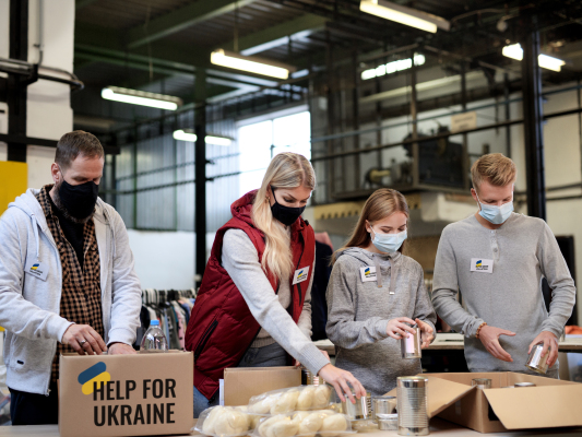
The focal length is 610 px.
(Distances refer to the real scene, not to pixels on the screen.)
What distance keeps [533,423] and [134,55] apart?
11.8 metres

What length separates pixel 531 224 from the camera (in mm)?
2343

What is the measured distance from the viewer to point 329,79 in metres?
12.3

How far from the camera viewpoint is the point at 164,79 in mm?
13072

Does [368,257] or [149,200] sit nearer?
[368,257]

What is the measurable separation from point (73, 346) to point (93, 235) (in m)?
0.52

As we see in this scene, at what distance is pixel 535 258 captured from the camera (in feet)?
7.53

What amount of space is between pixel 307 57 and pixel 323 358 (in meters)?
12.2

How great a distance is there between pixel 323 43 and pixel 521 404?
11.8 metres

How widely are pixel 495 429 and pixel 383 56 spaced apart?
10546mm

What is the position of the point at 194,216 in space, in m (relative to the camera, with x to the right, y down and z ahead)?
(-2.04, -0.03, 12.94)

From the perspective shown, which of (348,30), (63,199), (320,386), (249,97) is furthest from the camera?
(249,97)

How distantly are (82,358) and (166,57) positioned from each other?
1150 centimetres

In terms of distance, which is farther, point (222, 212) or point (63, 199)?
point (222, 212)

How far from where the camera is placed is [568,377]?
4.37 m

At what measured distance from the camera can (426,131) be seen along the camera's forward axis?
1259 centimetres

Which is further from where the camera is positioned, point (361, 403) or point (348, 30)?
point (348, 30)

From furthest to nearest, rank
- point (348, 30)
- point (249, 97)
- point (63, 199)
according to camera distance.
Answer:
point (249, 97)
point (348, 30)
point (63, 199)

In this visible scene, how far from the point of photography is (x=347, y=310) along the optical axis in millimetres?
2074

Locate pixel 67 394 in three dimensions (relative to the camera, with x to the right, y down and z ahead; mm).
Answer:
(-558, 440, 1521)

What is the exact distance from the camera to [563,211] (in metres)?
11.3

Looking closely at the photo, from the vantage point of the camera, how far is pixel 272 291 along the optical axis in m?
1.73

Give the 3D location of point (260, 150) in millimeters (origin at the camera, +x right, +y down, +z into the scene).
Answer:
(-683, -1523, 13643)
